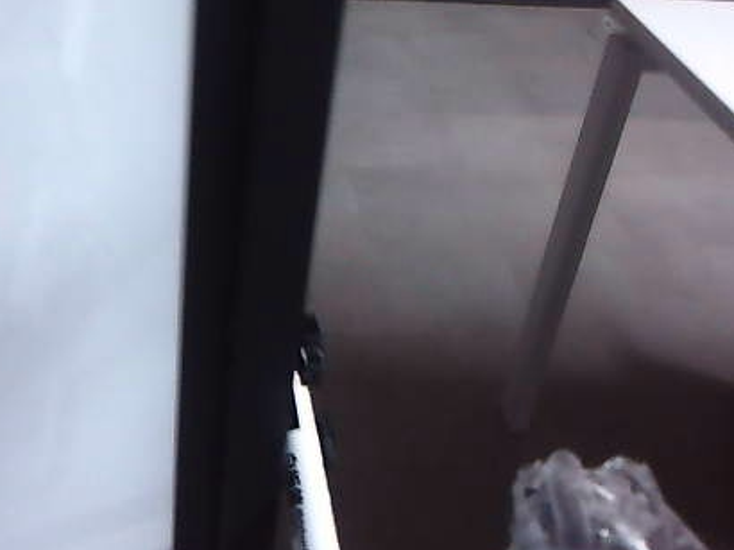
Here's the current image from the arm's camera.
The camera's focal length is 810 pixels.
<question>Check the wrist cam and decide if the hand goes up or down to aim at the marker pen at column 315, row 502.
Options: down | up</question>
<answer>down</answer>
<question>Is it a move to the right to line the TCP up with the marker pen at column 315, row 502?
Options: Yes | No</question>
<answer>Yes</answer>
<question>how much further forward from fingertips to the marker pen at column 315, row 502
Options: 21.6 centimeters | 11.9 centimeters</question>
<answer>11.9 centimeters</answer>
